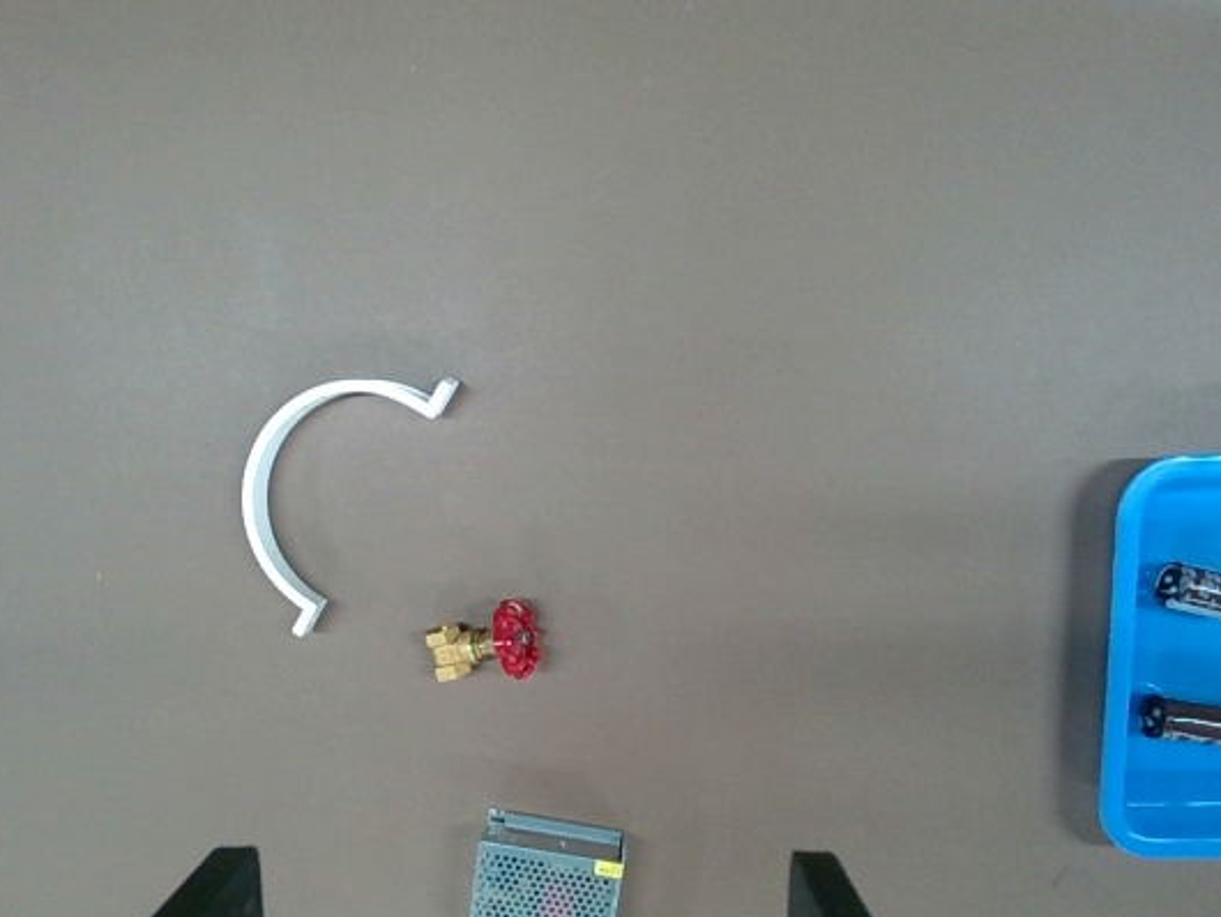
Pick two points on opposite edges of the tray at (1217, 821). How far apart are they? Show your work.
Real size ≈ 26.4 cm
Opposite edges: (1203, 457), (1203, 858)
Size in pixels = 858 - 457 = 401 px
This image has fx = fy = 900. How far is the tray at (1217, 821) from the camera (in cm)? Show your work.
Depth = focal length · real size / size in pixels = 900 · 26.4 / 401 = 59.3 cm
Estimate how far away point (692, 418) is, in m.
0.59
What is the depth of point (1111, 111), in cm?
54.5
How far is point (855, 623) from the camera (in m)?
0.60
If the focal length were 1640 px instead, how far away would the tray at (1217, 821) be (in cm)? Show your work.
Depth = focal length · real size / size in pixels = 1640 · 26.4 / 401 = 108.0 cm
